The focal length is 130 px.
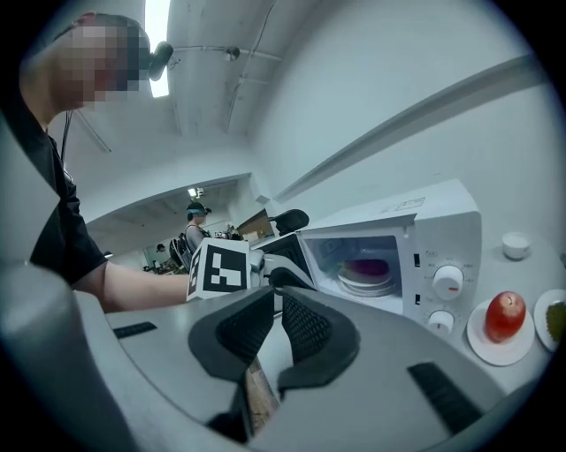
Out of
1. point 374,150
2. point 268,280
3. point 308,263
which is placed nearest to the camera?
point 268,280

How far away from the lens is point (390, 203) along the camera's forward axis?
0.870ft

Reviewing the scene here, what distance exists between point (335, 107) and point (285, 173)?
1.183m

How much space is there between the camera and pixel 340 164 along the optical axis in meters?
1.323

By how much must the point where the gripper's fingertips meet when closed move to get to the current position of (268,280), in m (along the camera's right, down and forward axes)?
(-0.013, 0.034, 0.089)

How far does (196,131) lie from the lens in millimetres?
2098

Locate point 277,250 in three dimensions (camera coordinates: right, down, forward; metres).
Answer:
(-0.014, 0.086, 0.427)

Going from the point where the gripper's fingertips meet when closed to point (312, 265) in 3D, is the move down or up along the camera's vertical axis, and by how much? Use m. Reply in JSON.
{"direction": "down", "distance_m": 0.092}

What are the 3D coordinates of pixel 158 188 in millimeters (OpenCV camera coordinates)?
(-2084, -605, 1758)

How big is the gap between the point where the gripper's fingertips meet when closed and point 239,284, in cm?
5.4

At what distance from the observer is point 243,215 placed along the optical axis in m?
4.205

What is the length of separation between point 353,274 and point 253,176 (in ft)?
8.491

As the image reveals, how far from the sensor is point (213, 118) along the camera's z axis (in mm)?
2065

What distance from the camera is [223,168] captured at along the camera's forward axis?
91.53 inches

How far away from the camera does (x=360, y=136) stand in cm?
93.7

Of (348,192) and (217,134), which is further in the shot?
(217,134)

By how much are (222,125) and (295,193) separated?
2177mm

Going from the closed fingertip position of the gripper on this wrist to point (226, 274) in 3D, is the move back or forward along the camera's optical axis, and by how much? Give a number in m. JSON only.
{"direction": "forward", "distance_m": 0.029}

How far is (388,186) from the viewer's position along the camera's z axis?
3.256ft

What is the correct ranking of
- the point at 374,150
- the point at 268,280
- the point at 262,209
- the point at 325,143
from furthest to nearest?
the point at 262,209 > the point at 325,143 > the point at 374,150 > the point at 268,280

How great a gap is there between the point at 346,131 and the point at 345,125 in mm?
51

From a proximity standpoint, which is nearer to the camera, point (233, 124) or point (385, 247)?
point (385, 247)

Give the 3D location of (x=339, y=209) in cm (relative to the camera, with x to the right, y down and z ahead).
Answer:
(71.5, -17.8, 157.3)

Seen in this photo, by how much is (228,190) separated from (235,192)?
0.624 metres

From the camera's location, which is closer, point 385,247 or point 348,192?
point 385,247

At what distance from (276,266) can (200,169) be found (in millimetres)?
2629

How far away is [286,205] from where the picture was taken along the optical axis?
252.3 cm
